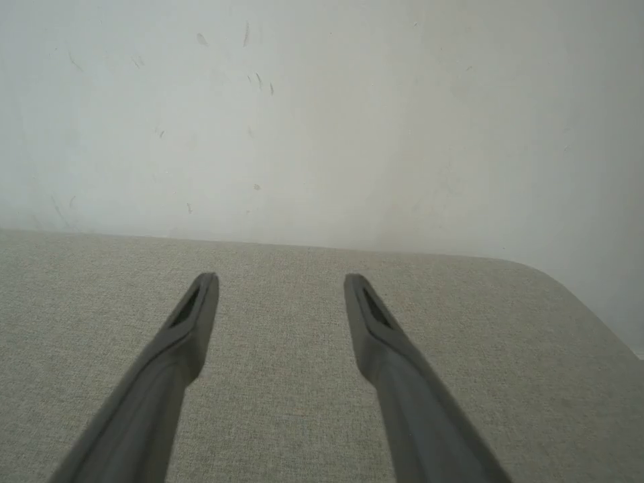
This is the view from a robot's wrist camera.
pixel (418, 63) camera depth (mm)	455
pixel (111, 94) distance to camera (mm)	466
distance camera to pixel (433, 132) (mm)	501
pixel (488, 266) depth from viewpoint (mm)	472
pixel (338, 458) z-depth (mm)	216
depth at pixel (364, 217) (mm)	572
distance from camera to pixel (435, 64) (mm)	456
